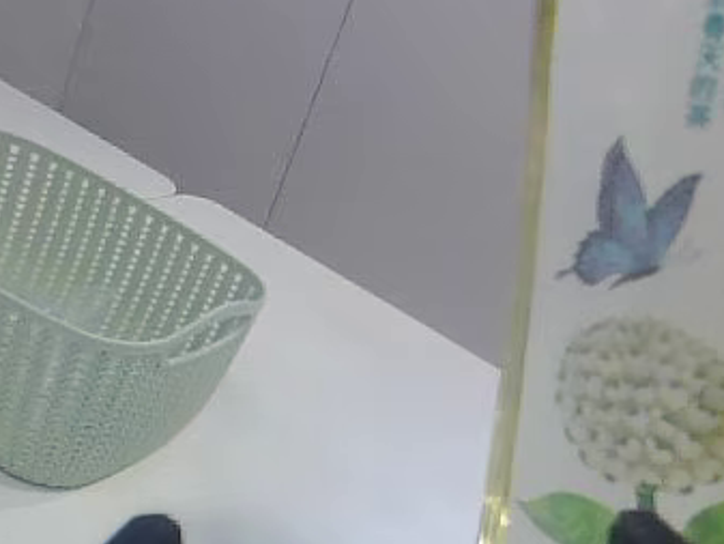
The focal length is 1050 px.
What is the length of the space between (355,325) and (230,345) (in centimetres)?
26.6

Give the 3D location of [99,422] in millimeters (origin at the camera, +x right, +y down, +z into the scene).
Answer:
(-117, 67, 472)

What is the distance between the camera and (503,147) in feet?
4.342

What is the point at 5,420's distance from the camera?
18.45 inches

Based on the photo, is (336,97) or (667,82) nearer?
(667,82)

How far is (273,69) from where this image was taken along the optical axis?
1422mm

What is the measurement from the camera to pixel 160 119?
1504 millimetres

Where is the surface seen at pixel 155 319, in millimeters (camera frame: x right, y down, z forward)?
(-117, 27, 601)

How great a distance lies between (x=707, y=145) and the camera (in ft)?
0.701

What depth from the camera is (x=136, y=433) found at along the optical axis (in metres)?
0.503

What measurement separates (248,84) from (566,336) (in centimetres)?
125.0

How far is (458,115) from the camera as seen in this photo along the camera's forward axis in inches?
52.66

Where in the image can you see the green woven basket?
[9,289]

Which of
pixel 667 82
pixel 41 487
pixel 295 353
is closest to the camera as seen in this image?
pixel 667 82

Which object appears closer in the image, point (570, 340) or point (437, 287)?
point (570, 340)

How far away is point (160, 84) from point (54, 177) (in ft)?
2.991

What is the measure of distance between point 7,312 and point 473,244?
0.962 metres

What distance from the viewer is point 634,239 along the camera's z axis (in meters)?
0.223
